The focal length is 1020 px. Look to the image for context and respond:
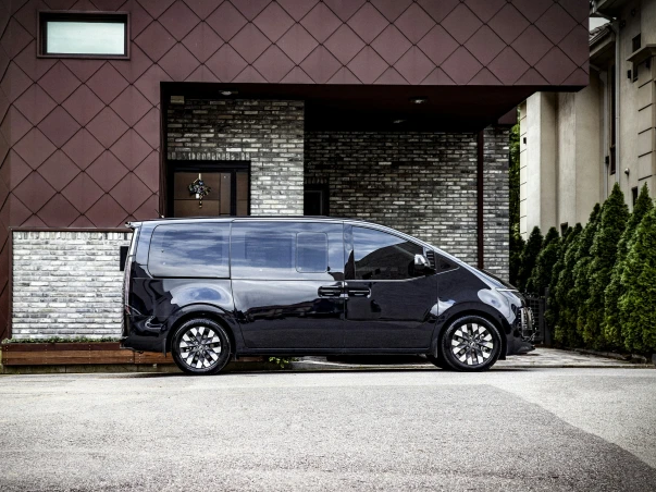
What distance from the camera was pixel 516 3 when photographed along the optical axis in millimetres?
16563

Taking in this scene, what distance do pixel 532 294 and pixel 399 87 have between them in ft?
23.5

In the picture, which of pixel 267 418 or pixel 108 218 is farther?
pixel 108 218

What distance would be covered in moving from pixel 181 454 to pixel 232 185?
36.7 feet

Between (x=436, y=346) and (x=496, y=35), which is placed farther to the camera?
(x=496, y=35)

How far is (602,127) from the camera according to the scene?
28954mm

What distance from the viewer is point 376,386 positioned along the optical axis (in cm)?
1057

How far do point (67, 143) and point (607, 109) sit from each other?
1739cm

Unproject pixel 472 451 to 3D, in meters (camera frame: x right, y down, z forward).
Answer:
(0.93, 1.33, 6.59)

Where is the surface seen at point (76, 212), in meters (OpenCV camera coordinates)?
(-3.84, -0.51, 15.43)

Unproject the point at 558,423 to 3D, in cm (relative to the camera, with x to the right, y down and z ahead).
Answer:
(176, 136, 779)

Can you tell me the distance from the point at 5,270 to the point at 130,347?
389 cm

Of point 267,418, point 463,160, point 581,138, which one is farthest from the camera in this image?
point 581,138

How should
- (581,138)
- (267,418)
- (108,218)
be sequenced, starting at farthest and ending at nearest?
(581,138), (108,218), (267,418)

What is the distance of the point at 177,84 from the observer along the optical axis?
16117mm

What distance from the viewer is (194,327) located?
42.4 ft

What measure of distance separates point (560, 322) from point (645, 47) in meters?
7.86

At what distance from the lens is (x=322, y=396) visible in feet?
31.7

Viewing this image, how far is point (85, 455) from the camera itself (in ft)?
21.2

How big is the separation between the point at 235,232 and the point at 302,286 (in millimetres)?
1126

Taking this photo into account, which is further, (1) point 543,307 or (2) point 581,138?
(2) point 581,138

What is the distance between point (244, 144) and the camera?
683 inches

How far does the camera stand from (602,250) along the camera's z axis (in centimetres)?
1763
